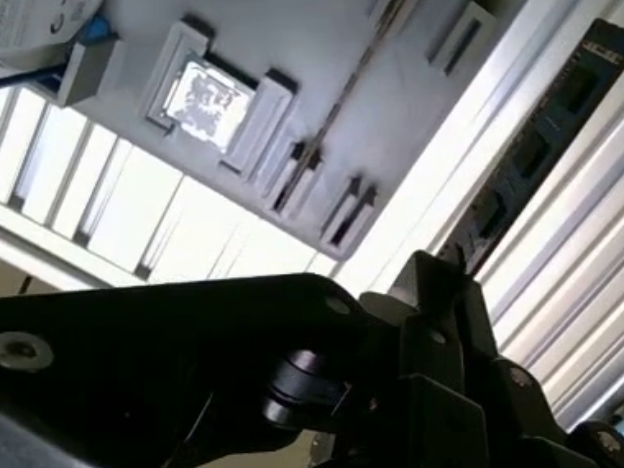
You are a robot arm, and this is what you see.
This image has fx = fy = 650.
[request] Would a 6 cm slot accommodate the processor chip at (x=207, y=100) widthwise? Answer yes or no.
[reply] yes
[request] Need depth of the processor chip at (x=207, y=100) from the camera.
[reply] Close to 32.7 cm.
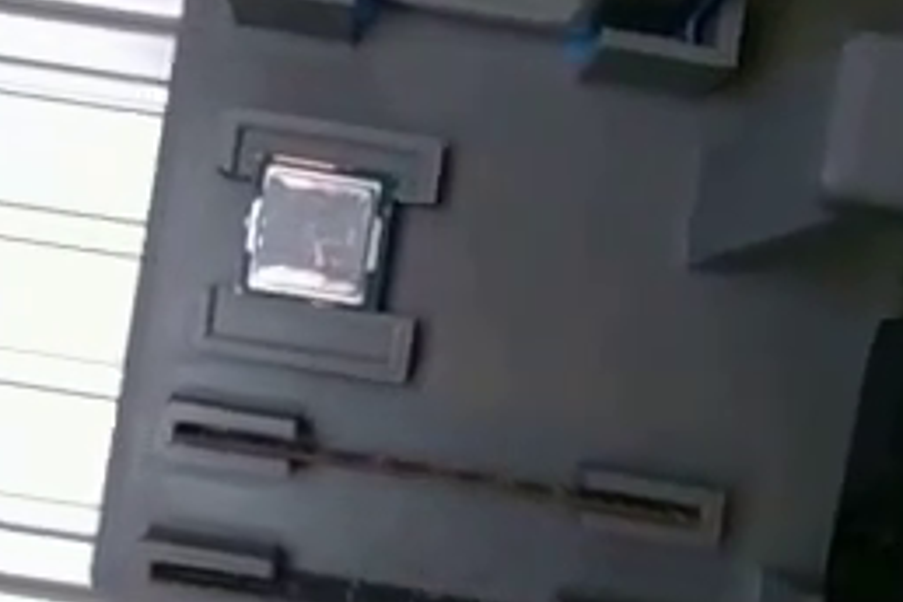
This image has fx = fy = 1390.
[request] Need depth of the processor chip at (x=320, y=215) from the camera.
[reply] Close to 35.7 cm.
